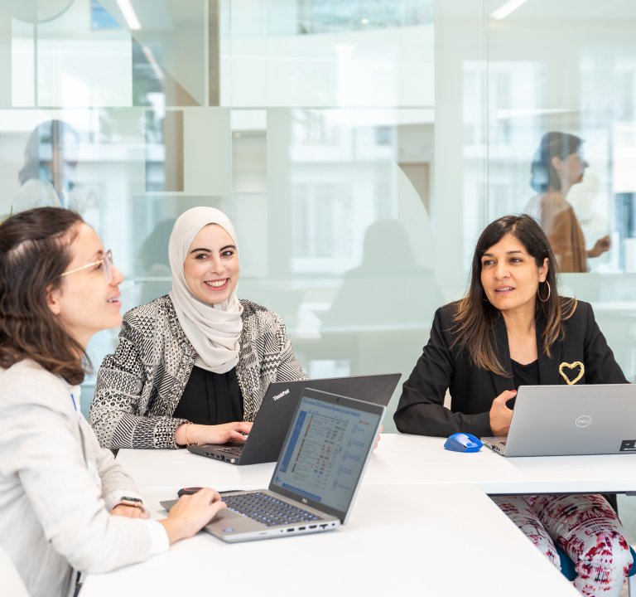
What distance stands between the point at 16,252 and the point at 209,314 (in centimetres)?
119

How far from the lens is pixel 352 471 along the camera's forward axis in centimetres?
170

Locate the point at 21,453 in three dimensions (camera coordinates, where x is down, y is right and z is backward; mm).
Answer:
(265, -506, -1508)

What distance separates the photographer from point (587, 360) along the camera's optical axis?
293cm

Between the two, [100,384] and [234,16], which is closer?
[100,384]

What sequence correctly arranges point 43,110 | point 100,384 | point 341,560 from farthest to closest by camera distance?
point 43,110 → point 100,384 → point 341,560

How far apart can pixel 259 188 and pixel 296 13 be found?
903 mm

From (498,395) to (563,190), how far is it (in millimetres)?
2014

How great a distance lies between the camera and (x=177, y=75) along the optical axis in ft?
14.5

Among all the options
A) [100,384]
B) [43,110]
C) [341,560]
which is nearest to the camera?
[341,560]

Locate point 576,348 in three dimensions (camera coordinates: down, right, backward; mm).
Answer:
(164, 848, -2896)

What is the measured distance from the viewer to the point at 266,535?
5.41 ft

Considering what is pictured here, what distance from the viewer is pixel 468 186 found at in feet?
14.8

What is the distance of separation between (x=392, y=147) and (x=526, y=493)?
2.72 meters

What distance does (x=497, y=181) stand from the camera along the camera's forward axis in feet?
14.8

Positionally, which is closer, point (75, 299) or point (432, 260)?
point (75, 299)

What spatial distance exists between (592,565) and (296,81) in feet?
9.62

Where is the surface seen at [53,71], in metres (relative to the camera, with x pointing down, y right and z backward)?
(-1.12, -1.31, -4.37)

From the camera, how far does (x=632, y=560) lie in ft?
7.67

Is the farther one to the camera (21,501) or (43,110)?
(43,110)

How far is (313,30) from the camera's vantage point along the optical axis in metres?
4.48

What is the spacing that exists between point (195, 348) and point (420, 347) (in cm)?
199

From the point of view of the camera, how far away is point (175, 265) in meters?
2.99
